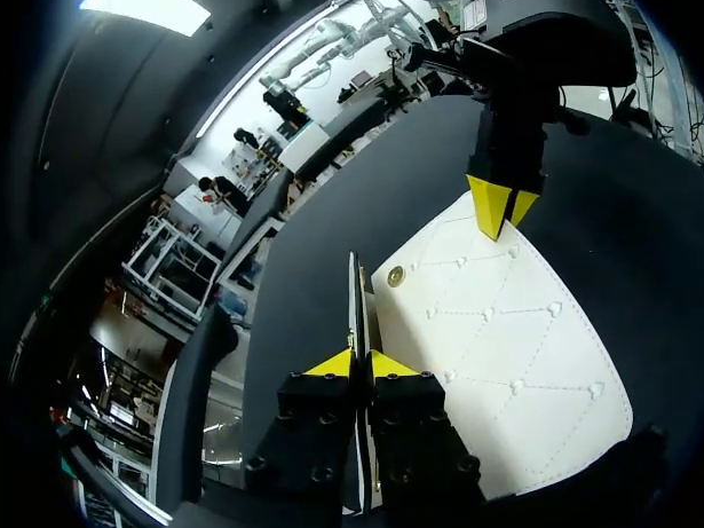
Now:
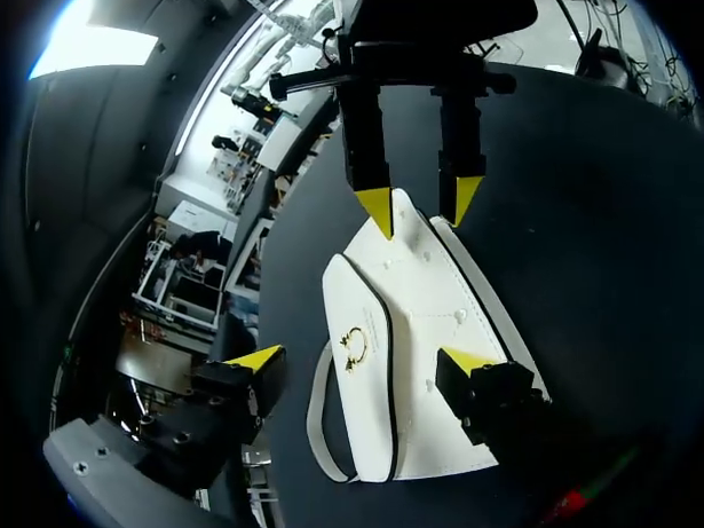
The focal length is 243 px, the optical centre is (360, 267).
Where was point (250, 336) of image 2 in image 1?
[234, 333]
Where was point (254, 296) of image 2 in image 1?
[246, 294]
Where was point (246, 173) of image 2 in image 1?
[260, 173]
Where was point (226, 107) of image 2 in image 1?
[255, 101]
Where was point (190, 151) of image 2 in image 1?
[211, 138]
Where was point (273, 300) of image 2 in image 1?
[278, 299]
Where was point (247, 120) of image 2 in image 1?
[273, 120]
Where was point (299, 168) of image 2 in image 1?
[318, 176]
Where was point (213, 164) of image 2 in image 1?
[230, 156]
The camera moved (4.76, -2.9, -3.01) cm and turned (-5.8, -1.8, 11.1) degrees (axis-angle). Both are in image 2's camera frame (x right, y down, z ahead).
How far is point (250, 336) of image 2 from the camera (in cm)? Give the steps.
Match in image 1: (234, 333)
Lens distortion: too large to triangulate
Depth ~ 110.5 cm
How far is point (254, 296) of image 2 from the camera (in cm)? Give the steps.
Match in image 1: (246, 294)
Lens distortion: too large to triangulate
Depth ~ 170.9 cm
